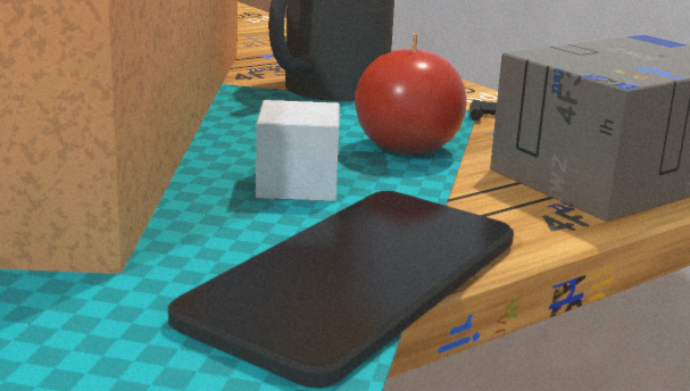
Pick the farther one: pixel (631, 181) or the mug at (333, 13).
the mug at (333, 13)

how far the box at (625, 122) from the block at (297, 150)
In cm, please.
15.4 cm

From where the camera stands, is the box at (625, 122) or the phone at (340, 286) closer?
the phone

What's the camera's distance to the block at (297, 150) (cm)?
43.2 cm

